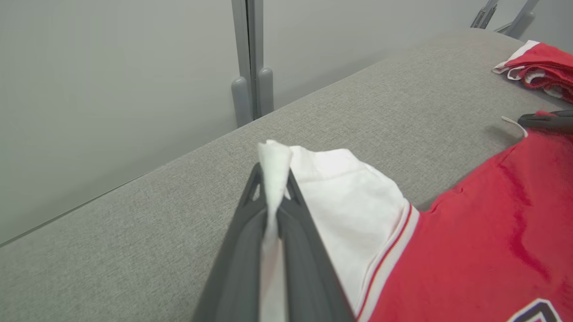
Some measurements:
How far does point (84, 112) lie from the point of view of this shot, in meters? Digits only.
0.389
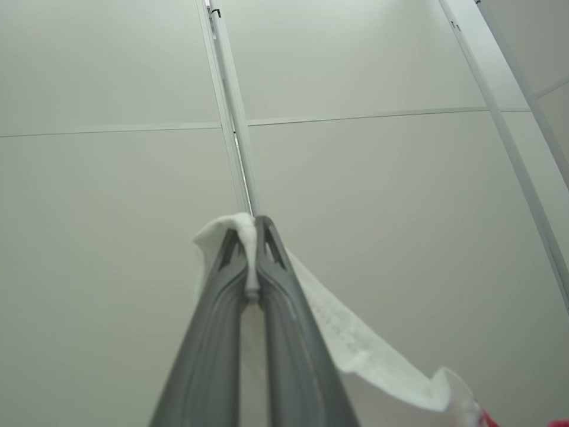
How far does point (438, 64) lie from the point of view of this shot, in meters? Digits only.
1.148
